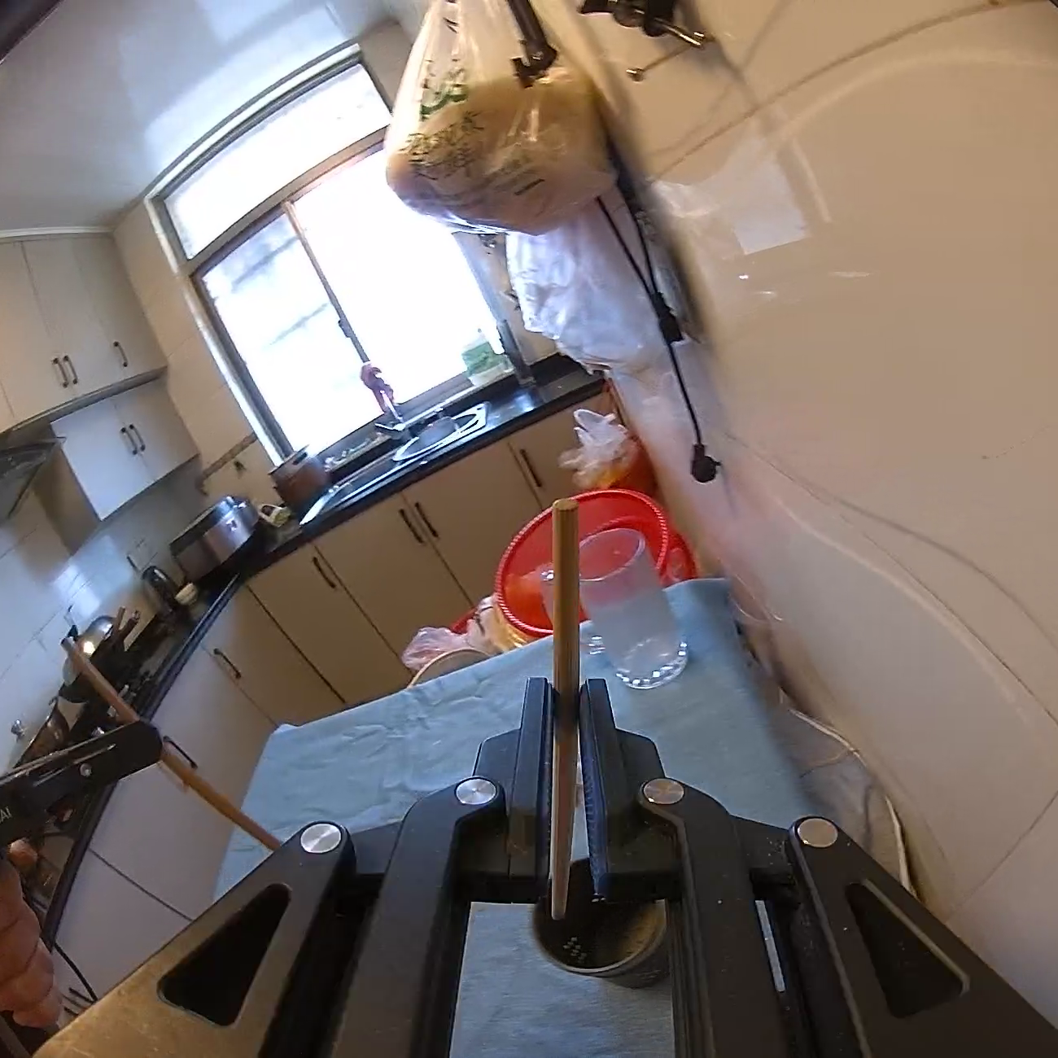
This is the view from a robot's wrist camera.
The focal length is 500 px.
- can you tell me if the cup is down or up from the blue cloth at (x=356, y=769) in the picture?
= up
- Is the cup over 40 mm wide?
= Yes.
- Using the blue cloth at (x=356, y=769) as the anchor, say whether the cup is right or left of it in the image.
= right
